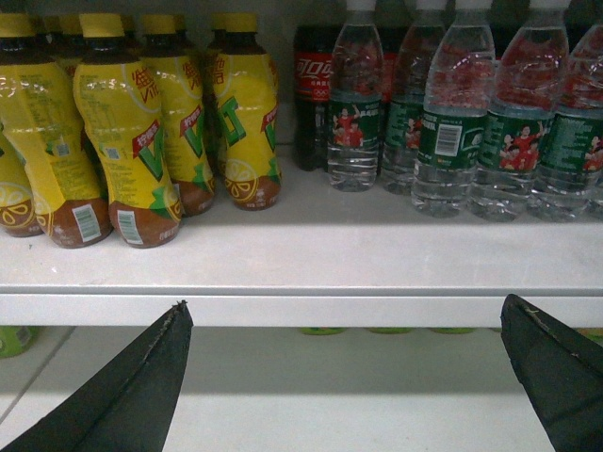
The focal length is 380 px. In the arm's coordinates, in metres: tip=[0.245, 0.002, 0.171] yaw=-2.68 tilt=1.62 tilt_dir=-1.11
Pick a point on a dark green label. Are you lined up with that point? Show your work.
Dark green label: pixel (450, 138)
Spot straight below the gripper: below the image
Error right in the image ≈ 0.138 m
Error up in the image ≈ 0.307 m
Image right, in the arm's axes = (cos(yaw), sin(yaw)) = (cos(-2.68), sin(-2.68)) = (-0.895, -0.445)
Image up, in the arm's axes = (-sin(yaw), cos(yaw)) = (0.445, -0.895)
Move = error right × image right + error up × image up = 0.138 × (-0.895, -0.445) + 0.307 × (0.445, -0.895) = (0.013, -0.336) m
Goal = tip + move = (0.245, 0.002) + (0.013, -0.336) = (0.258, -0.334) m
Distance to move = √(0.013² + (-0.336)²) = 0.336 m
Lined up (within 0.02 m)? 0.336 ≥ 0.02, so no
